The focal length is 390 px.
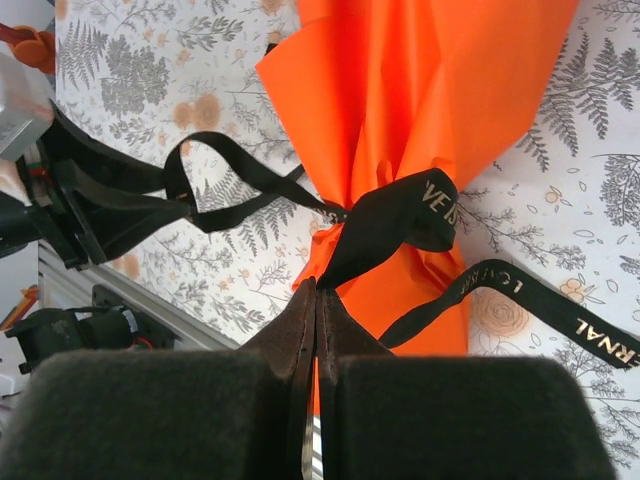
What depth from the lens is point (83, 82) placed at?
587 millimetres

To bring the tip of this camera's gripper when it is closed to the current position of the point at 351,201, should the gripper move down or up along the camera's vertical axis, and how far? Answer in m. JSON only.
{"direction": "up", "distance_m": 0.047}

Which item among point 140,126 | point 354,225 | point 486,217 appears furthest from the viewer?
point 140,126

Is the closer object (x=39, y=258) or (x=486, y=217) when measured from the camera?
(x=486, y=217)

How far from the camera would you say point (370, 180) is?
0.274 m

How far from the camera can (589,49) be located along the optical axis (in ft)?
0.825

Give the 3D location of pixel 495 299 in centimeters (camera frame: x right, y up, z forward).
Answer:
(13.4, -4.7, 30.2)

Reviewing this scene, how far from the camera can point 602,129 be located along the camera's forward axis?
9.95 inches

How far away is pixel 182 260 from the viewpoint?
508 millimetres

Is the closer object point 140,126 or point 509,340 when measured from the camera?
point 509,340

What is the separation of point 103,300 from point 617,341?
0.657m

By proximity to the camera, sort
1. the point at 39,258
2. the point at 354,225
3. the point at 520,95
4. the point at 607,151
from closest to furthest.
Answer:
the point at 354,225
the point at 520,95
the point at 607,151
the point at 39,258

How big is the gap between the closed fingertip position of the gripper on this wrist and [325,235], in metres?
0.161

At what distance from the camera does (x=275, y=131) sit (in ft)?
1.310

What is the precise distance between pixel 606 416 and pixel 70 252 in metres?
0.393

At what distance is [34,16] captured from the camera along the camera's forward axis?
641 mm

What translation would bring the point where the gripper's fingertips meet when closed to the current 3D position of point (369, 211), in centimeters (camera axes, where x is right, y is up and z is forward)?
(2.1, 3.0, 1.0)

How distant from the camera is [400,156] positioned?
0.264 meters

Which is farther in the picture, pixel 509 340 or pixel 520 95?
pixel 509 340

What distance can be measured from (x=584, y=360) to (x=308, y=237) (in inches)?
9.72

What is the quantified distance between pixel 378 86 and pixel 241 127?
0.215m

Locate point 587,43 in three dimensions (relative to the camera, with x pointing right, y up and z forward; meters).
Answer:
(0.171, 0.126, 0.251)

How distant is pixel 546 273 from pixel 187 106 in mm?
414

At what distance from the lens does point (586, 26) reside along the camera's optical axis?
251 millimetres

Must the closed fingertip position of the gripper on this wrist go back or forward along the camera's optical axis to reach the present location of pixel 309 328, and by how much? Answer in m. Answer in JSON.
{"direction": "back", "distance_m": 0.053}

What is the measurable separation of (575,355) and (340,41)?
0.936ft

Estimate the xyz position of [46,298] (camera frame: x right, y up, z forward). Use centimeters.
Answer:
(-53.4, -11.6, 75.5)
